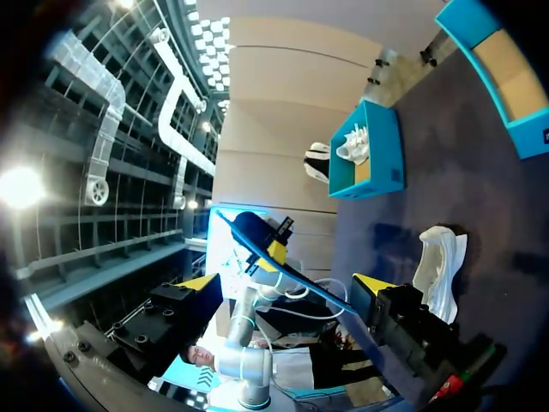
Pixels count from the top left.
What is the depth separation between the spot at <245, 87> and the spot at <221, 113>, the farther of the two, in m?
3.78 m

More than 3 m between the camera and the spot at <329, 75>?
nope

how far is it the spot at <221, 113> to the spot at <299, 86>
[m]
5.00 m

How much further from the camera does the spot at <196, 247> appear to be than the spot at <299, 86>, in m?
3.66 m

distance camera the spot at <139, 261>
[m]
3.57 m

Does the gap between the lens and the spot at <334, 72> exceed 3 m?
nope

